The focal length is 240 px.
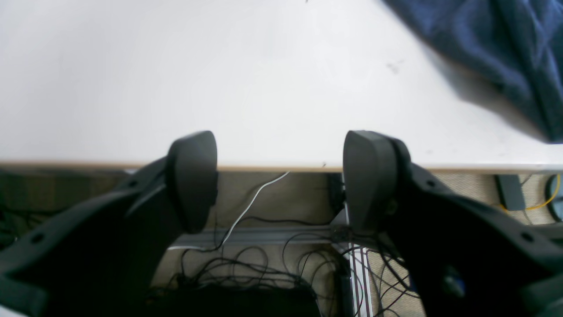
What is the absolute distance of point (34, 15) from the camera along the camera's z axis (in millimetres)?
269

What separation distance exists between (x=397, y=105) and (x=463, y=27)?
0.095m

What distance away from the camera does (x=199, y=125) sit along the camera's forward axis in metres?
0.218

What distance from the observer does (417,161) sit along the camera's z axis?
20.4 centimetres

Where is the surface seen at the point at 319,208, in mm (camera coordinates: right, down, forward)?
(134, 185, 945)

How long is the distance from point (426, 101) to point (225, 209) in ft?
2.874

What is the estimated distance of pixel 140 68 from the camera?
239 millimetres

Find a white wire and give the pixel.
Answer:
(254,198)

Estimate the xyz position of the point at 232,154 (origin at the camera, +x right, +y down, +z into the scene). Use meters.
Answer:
(-0.047, -0.006, 0.209)

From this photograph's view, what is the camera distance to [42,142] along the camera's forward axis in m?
0.223

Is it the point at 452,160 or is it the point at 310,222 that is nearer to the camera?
the point at 452,160

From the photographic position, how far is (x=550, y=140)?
204 millimetres

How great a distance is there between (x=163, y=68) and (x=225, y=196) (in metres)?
0.793

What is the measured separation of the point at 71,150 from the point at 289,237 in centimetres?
76.9

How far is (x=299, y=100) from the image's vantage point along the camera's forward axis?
0.219 metres

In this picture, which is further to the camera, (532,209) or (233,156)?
(532,209)

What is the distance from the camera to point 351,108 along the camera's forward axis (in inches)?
8.48
